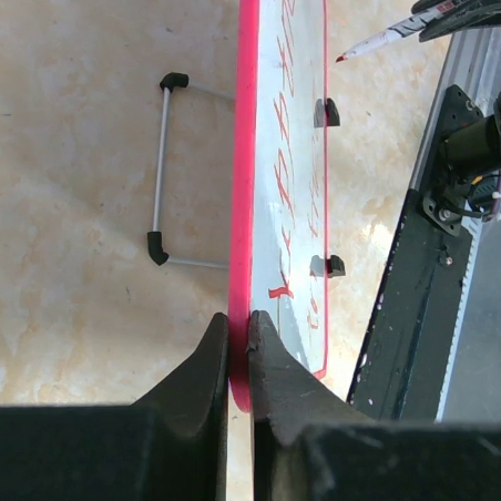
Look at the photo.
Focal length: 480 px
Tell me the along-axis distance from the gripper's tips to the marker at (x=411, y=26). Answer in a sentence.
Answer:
The along-axis distance from the fingertips to the marker at (x=411, y=26) works out to 8.8 in.
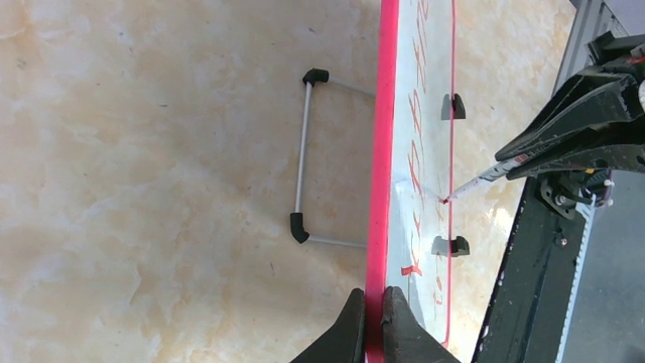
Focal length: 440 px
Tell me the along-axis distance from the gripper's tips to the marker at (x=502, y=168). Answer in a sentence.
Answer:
The along-axis distance from the fingertips to the marker at (x=502, y=168) works out to 6.7 in.
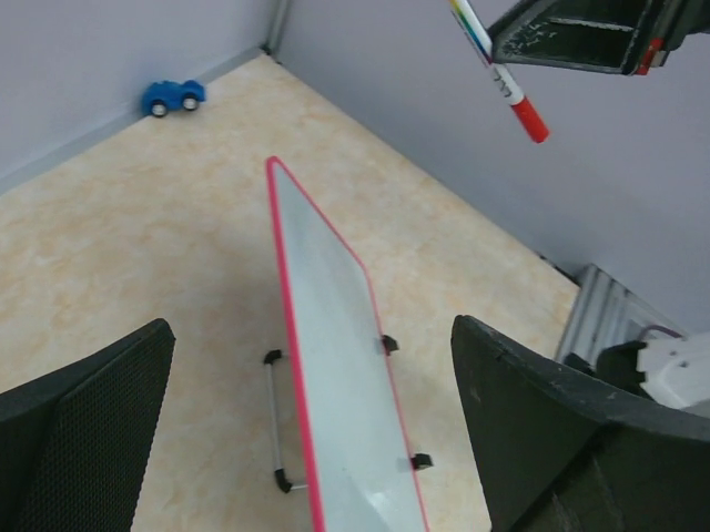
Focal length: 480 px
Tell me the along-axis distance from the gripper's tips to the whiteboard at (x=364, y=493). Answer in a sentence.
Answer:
The along-axis distance from the fingertips to the whiteboard at (x=364, y=493) works out to 0.8 in.
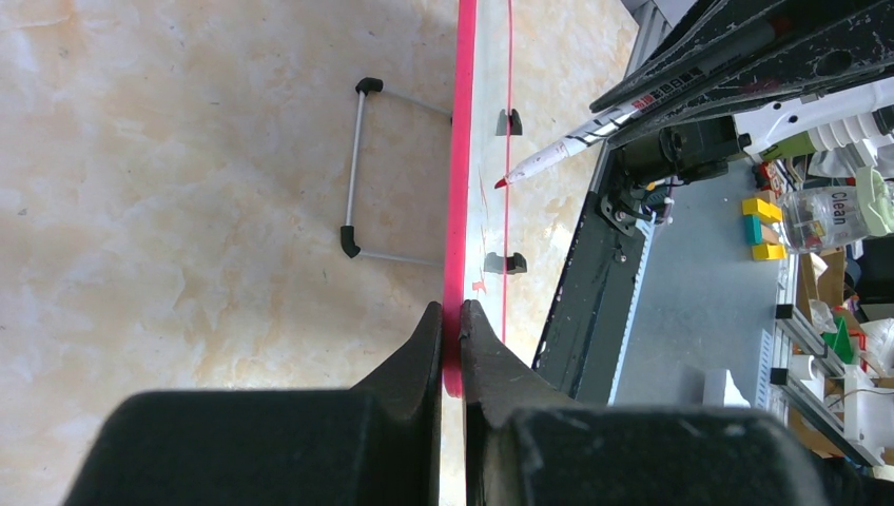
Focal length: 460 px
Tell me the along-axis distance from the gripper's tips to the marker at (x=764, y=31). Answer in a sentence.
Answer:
The along-axis distance from the fingertips to the marker at (x=764, y=31) works out to 3.1 in.
